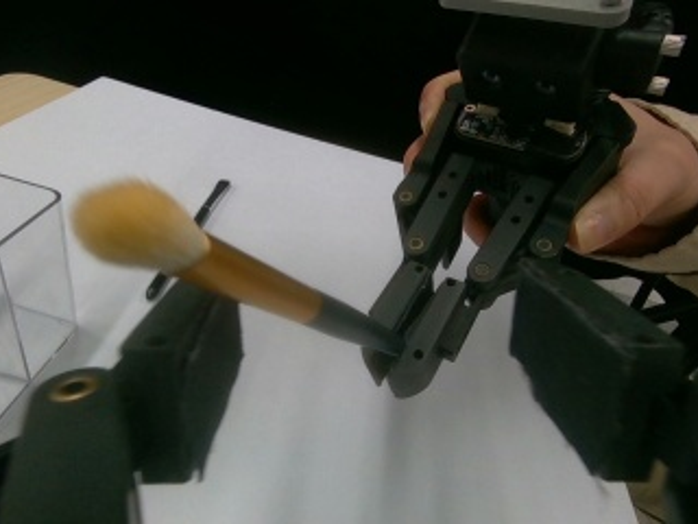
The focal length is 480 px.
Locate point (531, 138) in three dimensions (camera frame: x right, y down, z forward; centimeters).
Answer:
(6.5, -4.4, 17.1)

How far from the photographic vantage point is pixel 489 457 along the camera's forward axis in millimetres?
260

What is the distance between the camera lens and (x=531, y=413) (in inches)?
11.50

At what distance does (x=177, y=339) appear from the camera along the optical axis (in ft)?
0.227

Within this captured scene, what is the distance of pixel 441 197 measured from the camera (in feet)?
0.594

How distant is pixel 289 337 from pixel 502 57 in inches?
7.78

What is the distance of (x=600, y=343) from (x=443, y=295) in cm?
8.7

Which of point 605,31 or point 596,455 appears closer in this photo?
point 596,455

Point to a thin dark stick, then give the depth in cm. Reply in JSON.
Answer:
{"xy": [214, 197], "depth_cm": 37.5}

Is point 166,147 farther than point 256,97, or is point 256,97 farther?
point 256,97

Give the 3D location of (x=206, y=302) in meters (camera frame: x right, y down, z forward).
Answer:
(-0.024, 0.007, 0.079)

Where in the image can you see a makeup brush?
(230, 271)

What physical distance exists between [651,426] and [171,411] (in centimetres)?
6.8

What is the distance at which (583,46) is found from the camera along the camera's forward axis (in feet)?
0.452

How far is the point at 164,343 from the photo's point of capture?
0.068 meters

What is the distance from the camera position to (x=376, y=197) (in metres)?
0.448

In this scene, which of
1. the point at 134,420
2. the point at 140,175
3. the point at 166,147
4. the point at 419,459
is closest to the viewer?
the point at 134,420

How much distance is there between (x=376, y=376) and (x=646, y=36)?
0.130m

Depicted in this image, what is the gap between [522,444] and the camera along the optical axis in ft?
0.893
